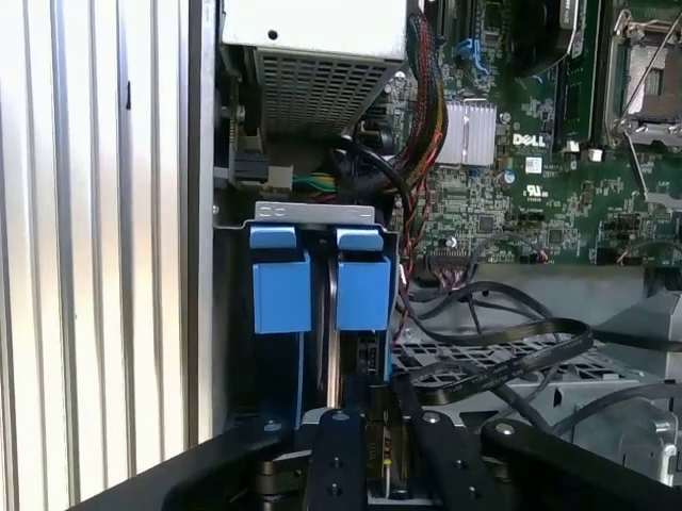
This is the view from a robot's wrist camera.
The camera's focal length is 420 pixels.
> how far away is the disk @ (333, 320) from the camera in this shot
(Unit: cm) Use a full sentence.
From the lens, the disk @ (333, 320) is about 16.6cm away.
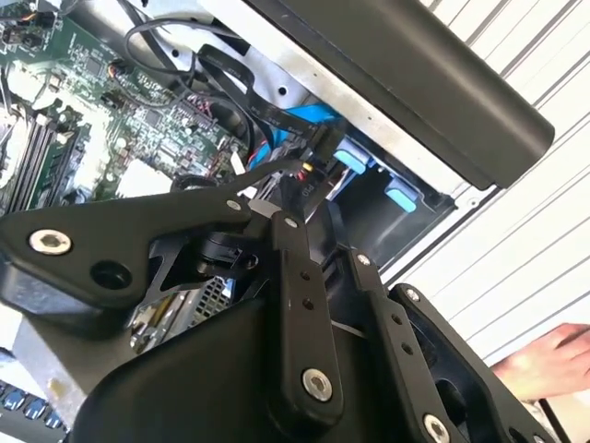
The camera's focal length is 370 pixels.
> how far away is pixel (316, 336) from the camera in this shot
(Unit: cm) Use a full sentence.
From the lens, pixel (316, 336) is about 7.8cm away.
